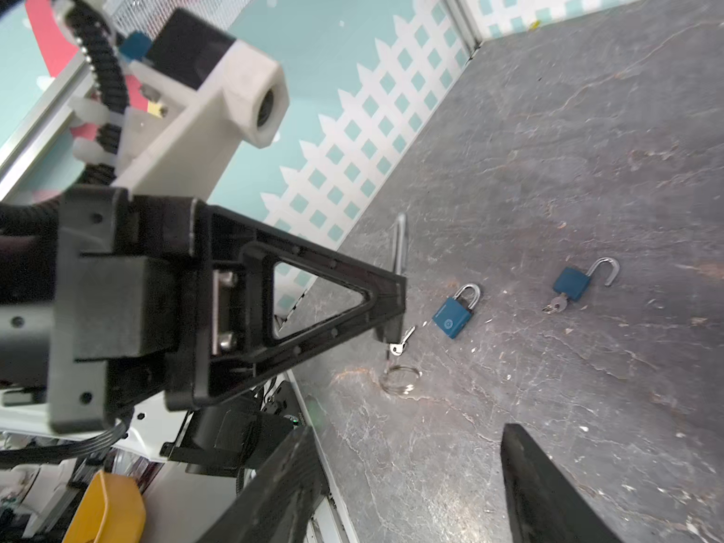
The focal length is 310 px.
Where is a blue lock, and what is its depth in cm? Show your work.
Pixel: (452, 316)
Endpoints: (442, 330), (477, 285)
Size in the image = sqrt((477 - 442)**2 + (330 - 285)**2) = 57 px
Actual size ~ 6.6 cm
Depth = focal length * actual size / size in the image = 310 * 6.6 / 57 = 35.9 cm
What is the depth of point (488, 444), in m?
0.283
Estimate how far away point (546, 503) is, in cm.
6.5
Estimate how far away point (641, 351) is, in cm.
24.6
